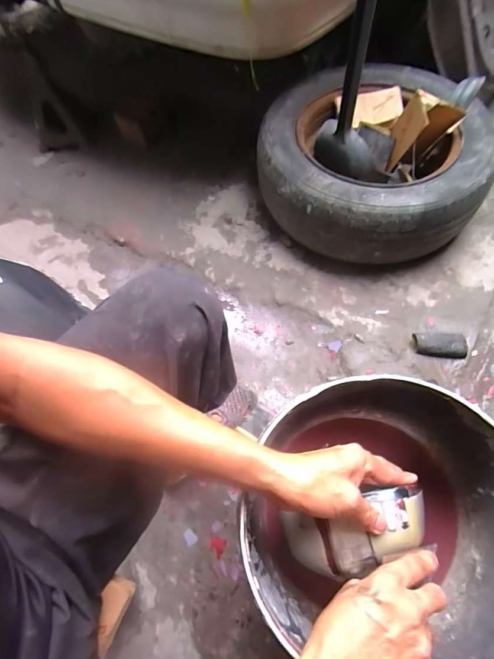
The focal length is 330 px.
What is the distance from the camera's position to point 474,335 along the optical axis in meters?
0.752

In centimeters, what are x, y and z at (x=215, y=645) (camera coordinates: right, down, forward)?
(-5.7, 58.1, 55.7)

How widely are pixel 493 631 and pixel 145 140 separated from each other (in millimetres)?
1441

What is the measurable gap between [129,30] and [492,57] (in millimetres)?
1017

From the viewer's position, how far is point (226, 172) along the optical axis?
1.297 metres

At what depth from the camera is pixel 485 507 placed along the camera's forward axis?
37.0 cm

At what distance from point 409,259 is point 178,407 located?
753 mm

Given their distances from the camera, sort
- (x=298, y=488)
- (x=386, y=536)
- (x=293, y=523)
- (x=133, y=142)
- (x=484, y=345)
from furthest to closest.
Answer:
(x=133, y=142) → (x=484, y=345) → (x=293, y=523) → (x=386, y=536) → (x=298, y=488)

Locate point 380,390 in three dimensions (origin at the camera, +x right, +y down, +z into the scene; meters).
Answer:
(0.166, 0.077, 0.393)

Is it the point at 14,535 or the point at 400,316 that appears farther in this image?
the point at 400,316

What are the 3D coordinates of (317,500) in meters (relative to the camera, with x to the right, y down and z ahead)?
(0.063, 0.152, 0.276)

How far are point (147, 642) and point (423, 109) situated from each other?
1.237 meters

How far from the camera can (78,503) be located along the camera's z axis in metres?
0.351

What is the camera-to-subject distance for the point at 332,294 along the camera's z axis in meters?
0.819

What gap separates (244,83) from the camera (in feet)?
3.026

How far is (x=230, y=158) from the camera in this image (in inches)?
49.10

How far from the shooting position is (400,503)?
1.032 feet

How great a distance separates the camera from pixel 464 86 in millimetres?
892

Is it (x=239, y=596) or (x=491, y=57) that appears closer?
(x=239, y=596)

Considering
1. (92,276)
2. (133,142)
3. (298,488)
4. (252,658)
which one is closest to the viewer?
(298,488)

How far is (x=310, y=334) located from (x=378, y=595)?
1.983ft

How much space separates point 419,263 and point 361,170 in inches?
10.61

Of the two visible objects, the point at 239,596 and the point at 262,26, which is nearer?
the point at 239,596
